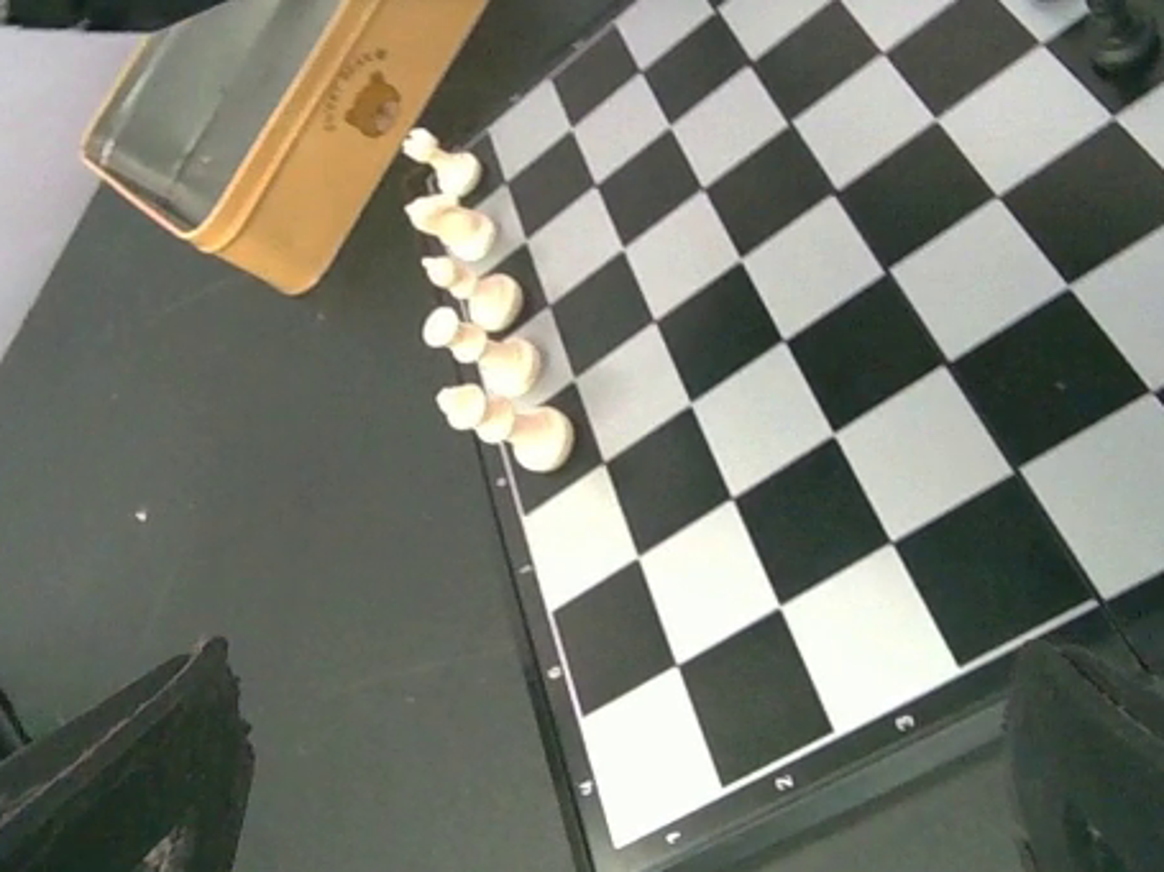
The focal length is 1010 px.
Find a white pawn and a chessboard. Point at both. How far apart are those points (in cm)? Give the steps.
White pawn: at (456, 167), depth ≈ 37.1 cm
Chessboard: at (940, 366), depth ≈ 24.0 cm
Offset across the image ≈ 15.2 cm
Depth offset = 37.1 − 24.0 = 13.1 cm
Distance = √(offset across the image² + depth offset²) = √(15.2² + 13.1²) = 20.1 cm
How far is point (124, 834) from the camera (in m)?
0.073
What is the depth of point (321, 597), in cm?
36.5
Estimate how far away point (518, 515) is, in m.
0.302
